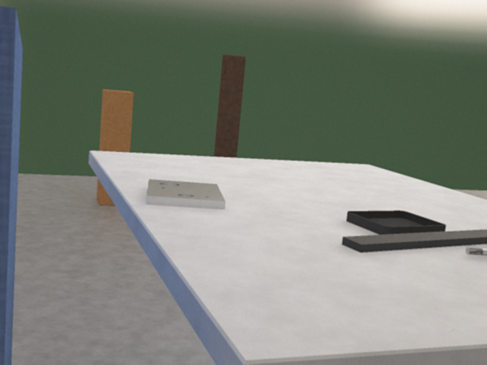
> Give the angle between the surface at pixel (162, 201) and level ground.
approximately 89 degrees
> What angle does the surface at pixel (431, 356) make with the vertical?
approximately 0 degrees
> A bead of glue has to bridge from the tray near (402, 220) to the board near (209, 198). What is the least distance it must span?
approximately 16.7 cm
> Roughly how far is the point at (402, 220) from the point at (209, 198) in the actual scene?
approximately 27.4 cm
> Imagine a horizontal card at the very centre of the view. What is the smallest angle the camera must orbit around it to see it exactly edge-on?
approximately 9 degrees
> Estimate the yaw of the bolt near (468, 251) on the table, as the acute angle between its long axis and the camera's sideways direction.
approximately 8 degrees
